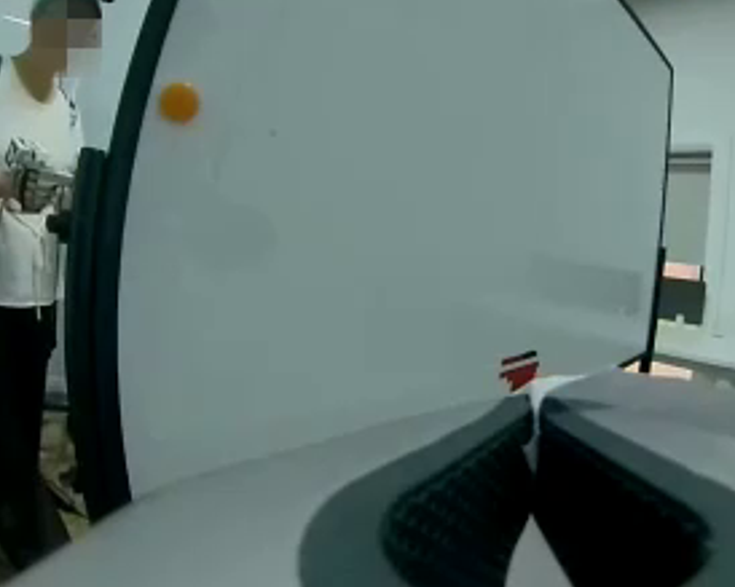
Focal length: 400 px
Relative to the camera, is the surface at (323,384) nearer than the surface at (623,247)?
Yes
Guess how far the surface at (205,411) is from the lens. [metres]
Close to 0.382 m.
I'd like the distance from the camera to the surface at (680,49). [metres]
It's about 1.561 m away.
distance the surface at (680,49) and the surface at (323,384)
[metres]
approx 2.569 m
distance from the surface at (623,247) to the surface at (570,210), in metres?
The distance is about 0.272 m.
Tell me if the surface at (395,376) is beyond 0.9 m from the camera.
No
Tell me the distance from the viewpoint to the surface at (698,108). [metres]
I'd estimate 1.518 m.
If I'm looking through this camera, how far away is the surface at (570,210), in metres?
About 0.628 m.
